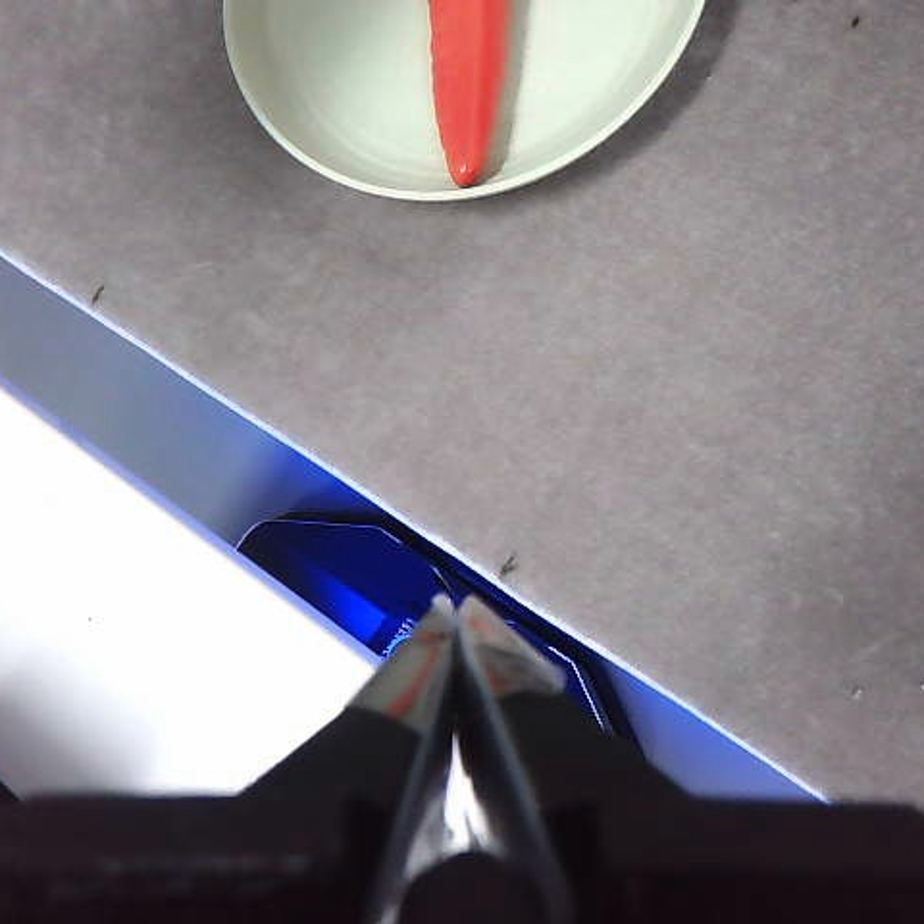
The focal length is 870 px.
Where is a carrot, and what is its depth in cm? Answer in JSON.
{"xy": [478, 91], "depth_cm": 33.5}
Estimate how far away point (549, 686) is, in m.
0.104
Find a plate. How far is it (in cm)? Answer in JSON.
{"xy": [333, 72], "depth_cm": 37.9}
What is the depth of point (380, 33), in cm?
37.7
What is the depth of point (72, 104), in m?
0.403
